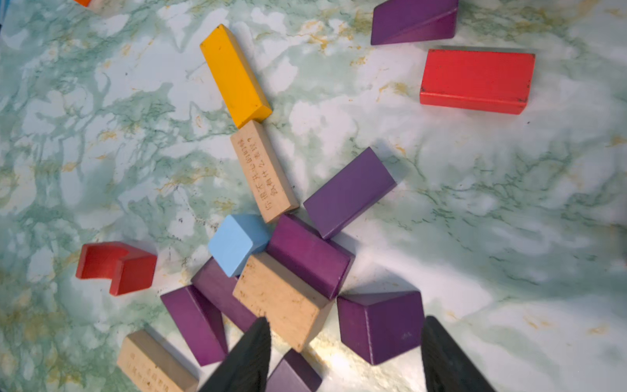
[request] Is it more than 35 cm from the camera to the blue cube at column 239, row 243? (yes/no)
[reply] No.
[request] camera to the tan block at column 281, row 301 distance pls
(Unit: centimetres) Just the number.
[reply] 16.9
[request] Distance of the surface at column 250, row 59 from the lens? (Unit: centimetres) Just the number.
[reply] 23.3
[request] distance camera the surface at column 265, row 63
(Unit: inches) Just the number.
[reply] 8.9
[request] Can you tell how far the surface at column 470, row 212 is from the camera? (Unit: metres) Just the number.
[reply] 0.155
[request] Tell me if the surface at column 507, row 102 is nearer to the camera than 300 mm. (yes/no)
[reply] Yes.
